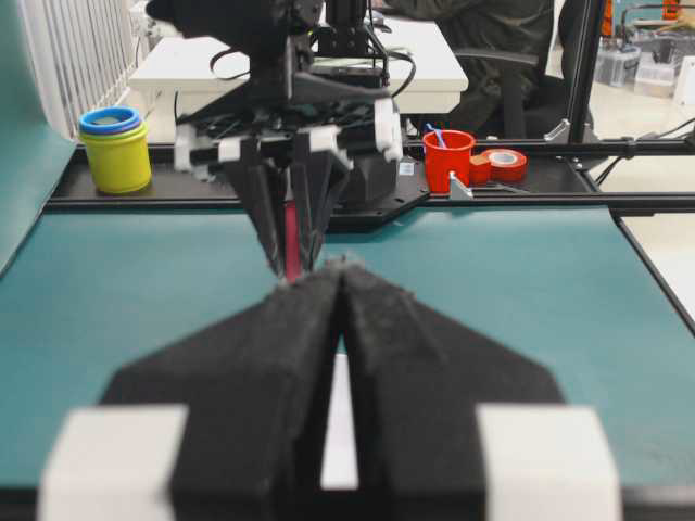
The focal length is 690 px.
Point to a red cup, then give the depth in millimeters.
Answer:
(450, 160), 799 millimeters

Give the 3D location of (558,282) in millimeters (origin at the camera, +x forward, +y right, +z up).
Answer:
(649, 210, -26)

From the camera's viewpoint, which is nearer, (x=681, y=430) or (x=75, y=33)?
(x=681, y=430)

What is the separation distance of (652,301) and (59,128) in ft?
2.290

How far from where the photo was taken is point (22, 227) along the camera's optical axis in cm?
71.1

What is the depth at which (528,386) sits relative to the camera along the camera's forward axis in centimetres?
6.3

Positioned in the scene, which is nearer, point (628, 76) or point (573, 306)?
point (573, 306)

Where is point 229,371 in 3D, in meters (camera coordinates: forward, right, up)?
(0.065, -0.010, -0.011)

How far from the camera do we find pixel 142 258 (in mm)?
687

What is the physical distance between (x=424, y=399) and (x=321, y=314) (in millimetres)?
29

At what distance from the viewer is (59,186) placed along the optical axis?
2.687 feet

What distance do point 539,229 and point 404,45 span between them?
91.9 cm

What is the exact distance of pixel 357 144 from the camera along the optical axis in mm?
374

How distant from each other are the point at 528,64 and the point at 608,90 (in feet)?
6.428

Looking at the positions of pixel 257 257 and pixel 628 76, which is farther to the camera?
pixel 628 76

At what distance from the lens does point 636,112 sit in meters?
3.246

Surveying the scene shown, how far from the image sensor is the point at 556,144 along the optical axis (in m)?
0.921

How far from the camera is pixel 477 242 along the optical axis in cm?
71.3
